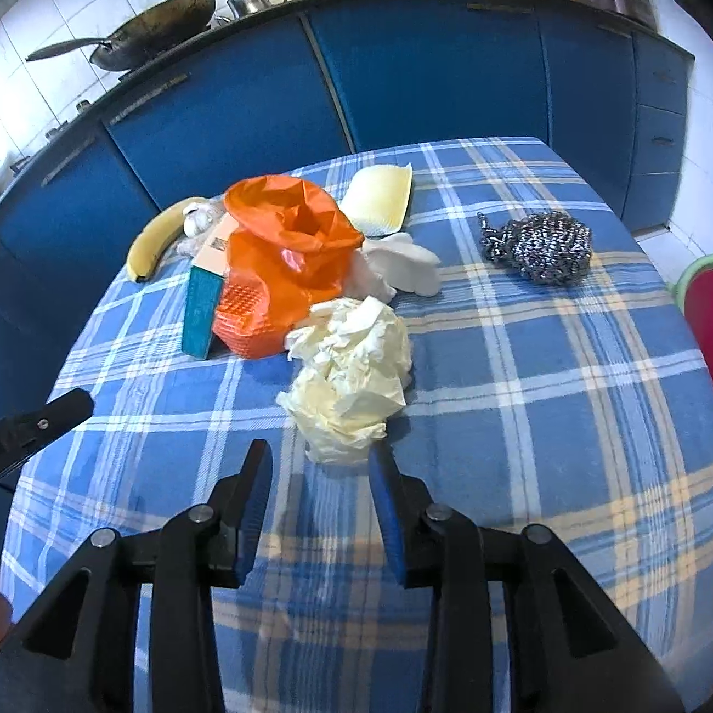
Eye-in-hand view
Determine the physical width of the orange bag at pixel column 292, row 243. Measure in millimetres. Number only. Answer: 56
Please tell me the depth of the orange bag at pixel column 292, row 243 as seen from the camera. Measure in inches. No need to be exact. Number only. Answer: 5
